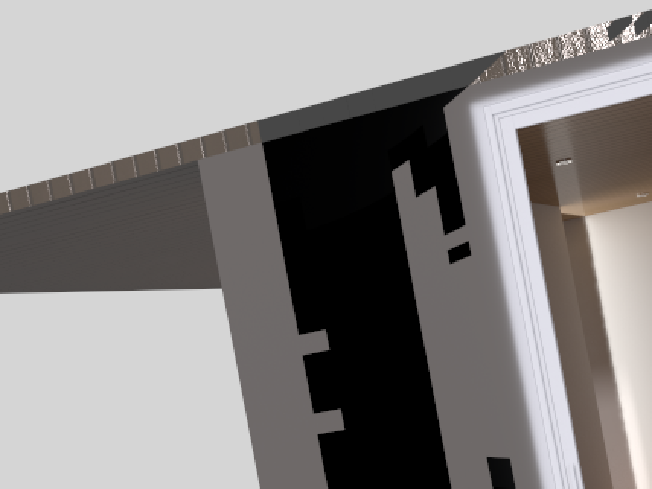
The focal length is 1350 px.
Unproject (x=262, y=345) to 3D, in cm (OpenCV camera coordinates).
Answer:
(-28, 45, 616)

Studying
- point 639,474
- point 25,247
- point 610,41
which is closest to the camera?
point 610,41

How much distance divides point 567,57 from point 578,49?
2.1 inches

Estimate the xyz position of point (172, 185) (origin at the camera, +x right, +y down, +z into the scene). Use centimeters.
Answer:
(-75, -29, 686)

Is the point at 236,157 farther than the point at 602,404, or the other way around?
the point at 602,404

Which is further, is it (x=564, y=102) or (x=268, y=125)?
(x=268, y=125)

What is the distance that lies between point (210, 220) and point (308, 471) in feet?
4.04

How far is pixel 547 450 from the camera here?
554 centimetres

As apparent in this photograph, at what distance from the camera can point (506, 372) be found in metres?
5.63

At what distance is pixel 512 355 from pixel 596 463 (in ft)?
16.7

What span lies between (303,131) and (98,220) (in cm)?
187

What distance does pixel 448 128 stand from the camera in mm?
5768

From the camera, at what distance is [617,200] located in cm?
1119

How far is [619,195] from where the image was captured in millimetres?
10862

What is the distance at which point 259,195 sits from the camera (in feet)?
20.3

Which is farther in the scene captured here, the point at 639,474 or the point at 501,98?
the point at 639,474

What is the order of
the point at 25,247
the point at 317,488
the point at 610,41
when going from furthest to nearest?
1. the point at 25,247
2. the point at 317,488
3. the point at 610,41

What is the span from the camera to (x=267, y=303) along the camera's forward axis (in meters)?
6.16

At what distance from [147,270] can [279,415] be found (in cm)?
426

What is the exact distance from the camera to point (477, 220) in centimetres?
570

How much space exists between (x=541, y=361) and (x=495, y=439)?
1.27ft

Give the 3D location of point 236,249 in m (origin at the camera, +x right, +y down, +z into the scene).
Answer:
(-0.40, 0.02, 6.23)

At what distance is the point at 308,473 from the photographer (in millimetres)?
6050
